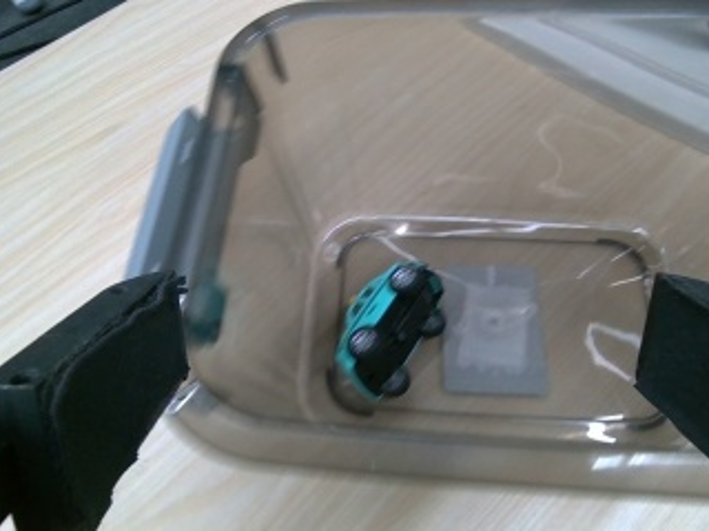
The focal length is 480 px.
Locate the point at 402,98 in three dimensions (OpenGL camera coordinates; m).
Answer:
(0.022, 0.077, -0.220)

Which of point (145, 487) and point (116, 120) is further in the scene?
point (116, 120)

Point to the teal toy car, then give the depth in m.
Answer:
[393,326], 0.230 m

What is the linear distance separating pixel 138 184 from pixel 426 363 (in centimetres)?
21.4

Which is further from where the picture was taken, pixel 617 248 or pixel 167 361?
pixel 617 248

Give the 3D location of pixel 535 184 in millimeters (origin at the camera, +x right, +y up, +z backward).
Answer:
(112, 50, -293)

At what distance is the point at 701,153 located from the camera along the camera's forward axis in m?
0.294

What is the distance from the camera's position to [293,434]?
0.783 feet

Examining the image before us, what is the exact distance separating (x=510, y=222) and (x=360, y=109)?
0.384ft

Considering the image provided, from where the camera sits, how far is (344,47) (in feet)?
0.623

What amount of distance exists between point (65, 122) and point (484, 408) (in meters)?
0.334

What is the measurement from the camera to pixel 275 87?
0.193 meters

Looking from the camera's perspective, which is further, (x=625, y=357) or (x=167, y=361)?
(x=625, y=357)

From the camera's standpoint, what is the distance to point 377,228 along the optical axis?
286 mm

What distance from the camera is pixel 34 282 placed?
0.938 feet

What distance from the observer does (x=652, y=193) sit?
11.20 inches

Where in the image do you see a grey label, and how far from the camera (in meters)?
(495,330), 0.255 meters

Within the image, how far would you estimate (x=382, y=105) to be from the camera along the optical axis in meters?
0.223

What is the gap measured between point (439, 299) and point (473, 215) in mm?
67
